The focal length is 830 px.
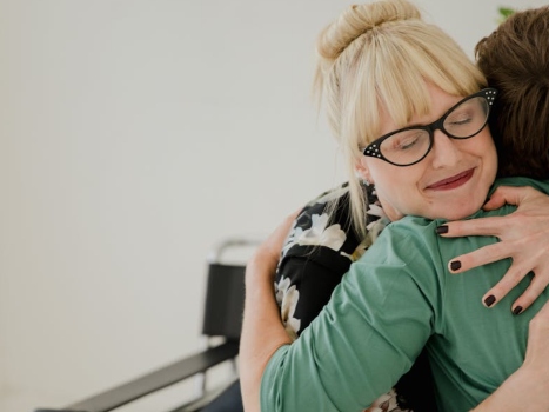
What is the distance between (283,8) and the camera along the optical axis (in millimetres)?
2928

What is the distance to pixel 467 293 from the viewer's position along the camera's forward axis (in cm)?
113

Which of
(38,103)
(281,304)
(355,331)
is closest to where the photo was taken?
(355,331)

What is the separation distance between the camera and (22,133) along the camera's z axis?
11.9 feet

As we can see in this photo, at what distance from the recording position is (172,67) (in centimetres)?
319

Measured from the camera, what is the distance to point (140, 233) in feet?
11.2

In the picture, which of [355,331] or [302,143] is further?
[302,143]

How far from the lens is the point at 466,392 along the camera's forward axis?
48.2 inches

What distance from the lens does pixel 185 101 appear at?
126 inches

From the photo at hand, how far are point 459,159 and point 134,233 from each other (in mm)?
2402

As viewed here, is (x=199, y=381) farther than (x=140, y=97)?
No

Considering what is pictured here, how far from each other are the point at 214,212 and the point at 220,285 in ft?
2.79

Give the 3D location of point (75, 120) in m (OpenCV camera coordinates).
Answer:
(-0.81, -0.35, 3.47)

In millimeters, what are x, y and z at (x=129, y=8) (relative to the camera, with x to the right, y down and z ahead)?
(-552, -755, 3240)

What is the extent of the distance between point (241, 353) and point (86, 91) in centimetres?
230

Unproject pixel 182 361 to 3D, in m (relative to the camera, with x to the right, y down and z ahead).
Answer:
(-0.23, 0.40, 2.14)

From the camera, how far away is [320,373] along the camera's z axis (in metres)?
1.12

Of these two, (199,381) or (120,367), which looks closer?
(199,381)

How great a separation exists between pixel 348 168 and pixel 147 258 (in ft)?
7.31

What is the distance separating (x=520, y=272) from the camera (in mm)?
1130

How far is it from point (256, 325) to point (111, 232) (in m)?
2.25

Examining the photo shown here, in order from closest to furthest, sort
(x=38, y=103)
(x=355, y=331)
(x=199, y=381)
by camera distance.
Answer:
1. (x=355, y=331)
2. (x=199, y=381)
3. (x=38, y=103)

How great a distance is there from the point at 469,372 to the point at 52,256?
2.81 m
